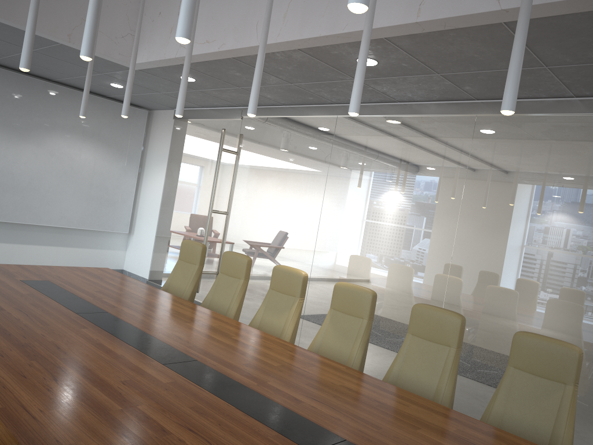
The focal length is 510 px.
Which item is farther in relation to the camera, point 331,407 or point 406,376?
point 406,376

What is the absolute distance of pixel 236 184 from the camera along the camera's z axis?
27.5ft

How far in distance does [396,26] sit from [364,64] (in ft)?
2.96

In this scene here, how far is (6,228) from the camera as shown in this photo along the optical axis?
8.84m

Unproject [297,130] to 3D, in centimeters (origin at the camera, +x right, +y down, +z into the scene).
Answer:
(2, -135, 756)

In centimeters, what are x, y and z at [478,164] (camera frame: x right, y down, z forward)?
(200, -63, 565)

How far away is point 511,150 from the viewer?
17.8 feet

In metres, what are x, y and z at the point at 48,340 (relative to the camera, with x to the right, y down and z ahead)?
(-1.55, 0.74, 3.20)

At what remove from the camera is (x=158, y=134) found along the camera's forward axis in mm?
10174

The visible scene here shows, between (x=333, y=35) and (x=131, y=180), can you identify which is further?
(x=131, y=180)

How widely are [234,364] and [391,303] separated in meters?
3.24

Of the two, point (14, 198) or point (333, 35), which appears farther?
point (14, 198)

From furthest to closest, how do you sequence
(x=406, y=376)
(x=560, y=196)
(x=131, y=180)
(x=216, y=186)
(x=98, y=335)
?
(x=131, y=180) > (x=216, y=186) > (x=560, y=196) > (x=406, y=376) > (x=98, y=335)

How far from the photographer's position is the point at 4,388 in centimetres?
242

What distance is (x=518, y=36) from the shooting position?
8.63 ft

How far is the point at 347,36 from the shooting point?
4379 millimetres

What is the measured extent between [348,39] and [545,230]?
2.72 metres

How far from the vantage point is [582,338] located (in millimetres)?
4803

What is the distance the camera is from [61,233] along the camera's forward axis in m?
9.54

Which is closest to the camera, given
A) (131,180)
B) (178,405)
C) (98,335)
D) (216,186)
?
(178,405)

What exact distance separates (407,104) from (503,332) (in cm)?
288

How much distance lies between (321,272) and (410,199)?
1.63 m

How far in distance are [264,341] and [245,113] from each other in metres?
5.10
